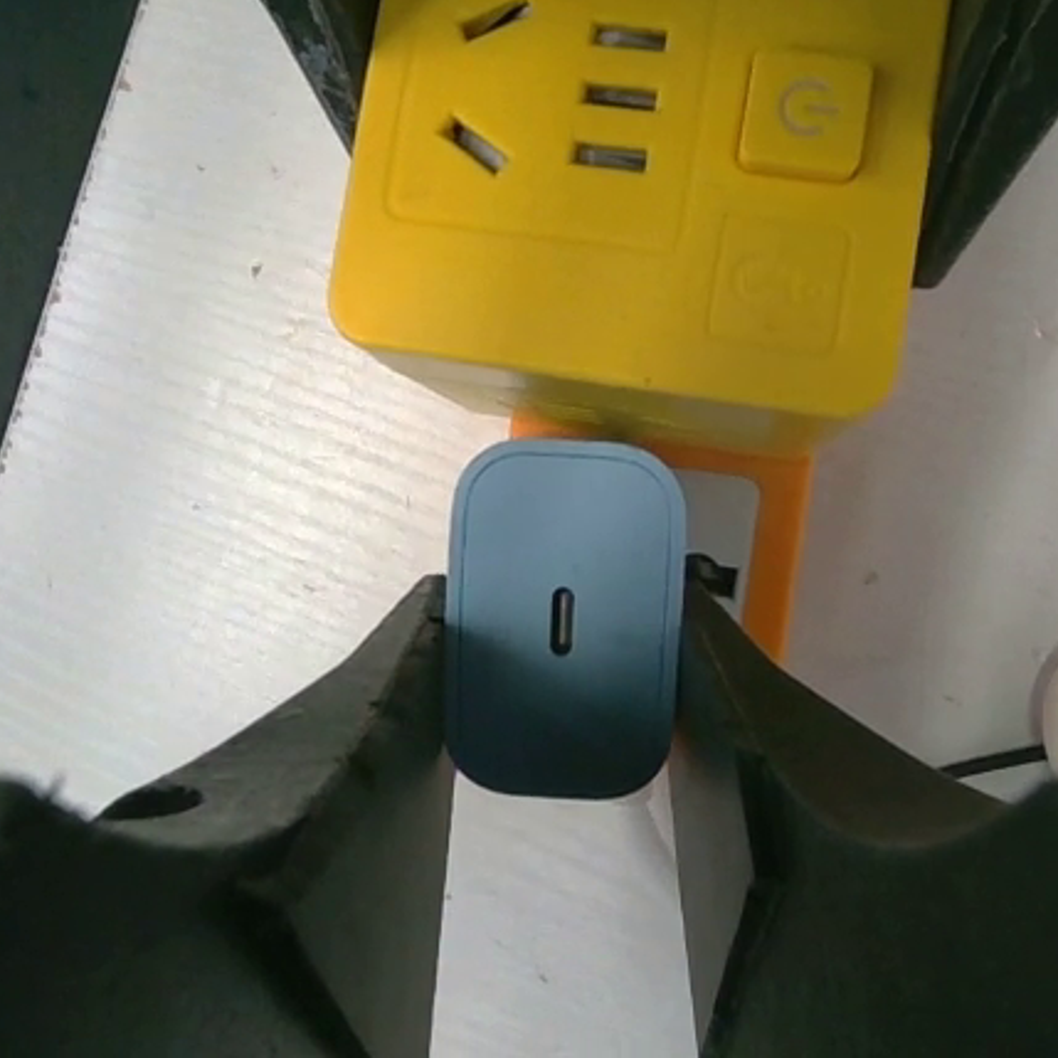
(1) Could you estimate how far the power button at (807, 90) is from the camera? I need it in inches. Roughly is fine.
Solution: 4in
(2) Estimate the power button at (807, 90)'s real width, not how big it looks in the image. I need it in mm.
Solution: 12mm
